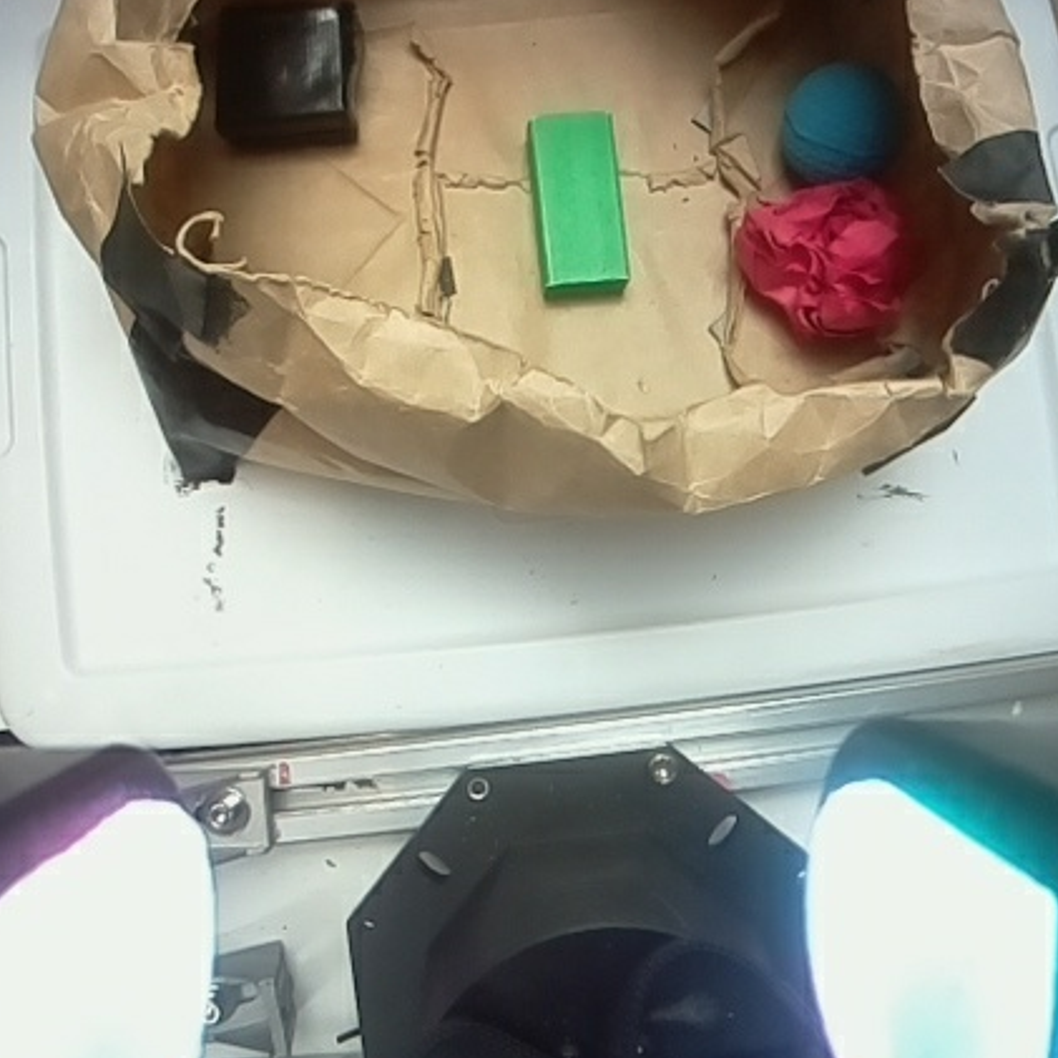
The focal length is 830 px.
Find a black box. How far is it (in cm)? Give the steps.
Pixel: (287, 69)
Edges: (284, 6), (290, 146)
Size in the image = √((290 - 284)² + (146 - 6)²) = 140 px
Real size ≈ 5.0 cm
Depth = focal length × real size / size in the image = 830 × 5.0 / 140 = 29.6 cm
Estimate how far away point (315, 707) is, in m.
0.283
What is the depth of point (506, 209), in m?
0.293
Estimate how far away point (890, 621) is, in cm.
27.5
